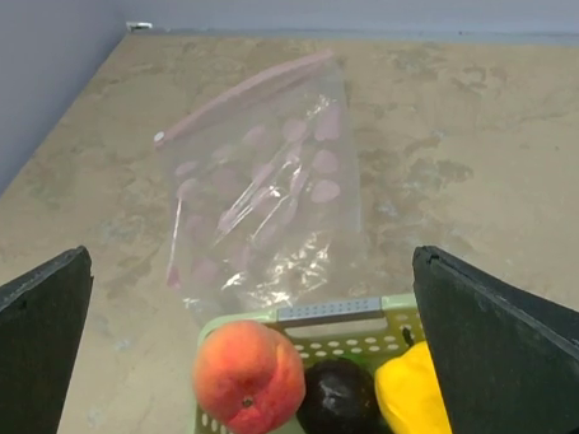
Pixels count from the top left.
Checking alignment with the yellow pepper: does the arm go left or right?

Right

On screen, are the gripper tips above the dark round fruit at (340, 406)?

Yes

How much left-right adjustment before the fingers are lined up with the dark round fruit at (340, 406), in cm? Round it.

6 centimeters right

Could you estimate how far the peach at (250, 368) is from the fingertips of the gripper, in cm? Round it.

Approximately 24 centimeters

